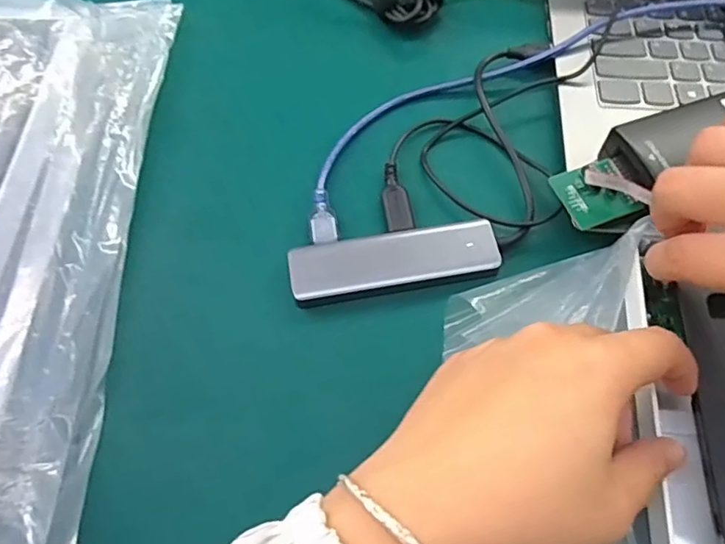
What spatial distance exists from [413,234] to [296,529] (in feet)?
0.518

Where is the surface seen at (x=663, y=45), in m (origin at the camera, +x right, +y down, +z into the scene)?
(0.184, -0.138, 0.346)

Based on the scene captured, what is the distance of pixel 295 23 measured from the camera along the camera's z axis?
37.6 centimetres

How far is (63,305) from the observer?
27.7 cm

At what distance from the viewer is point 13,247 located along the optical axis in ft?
0.898

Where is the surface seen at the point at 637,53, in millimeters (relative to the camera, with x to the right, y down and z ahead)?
(167, -133, 344)

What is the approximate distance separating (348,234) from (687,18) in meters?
0.260

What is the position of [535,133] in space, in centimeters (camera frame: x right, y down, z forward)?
(10.3, -8.2, 34.1)

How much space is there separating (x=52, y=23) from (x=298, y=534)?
0.293 meters

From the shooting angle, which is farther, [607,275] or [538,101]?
[538,101]

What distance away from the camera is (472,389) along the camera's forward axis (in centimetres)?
20.4

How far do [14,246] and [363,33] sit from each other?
0.770 ft

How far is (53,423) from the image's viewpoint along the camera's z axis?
257mm

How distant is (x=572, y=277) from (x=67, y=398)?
0.241m

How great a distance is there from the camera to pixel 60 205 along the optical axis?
0.293m

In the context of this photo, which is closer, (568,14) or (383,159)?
(383,159)

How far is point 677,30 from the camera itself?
0.352 m

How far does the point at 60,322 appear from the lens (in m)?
0.274

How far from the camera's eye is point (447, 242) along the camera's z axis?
0.961 ft

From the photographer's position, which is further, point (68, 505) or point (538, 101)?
point (538, 101)

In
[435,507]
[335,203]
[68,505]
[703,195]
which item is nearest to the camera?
[435,507]

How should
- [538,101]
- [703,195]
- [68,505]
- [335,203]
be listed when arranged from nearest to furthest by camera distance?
[703,195] < [68,505] < [335,203] < [538,101]
